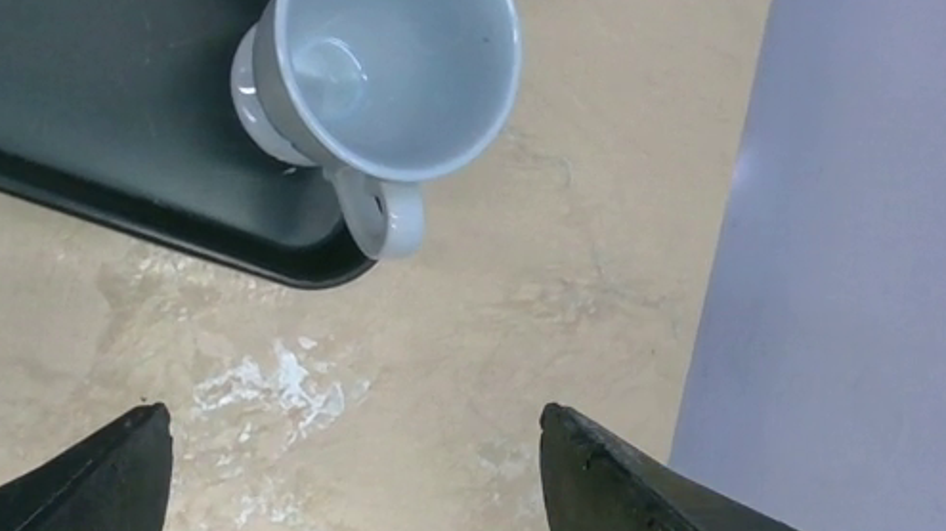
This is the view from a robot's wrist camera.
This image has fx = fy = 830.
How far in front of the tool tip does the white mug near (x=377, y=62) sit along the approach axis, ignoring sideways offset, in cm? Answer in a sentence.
I'd say 21.2 cm.
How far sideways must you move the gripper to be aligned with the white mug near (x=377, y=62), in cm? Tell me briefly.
Estimate: 0.9 cm to the right.
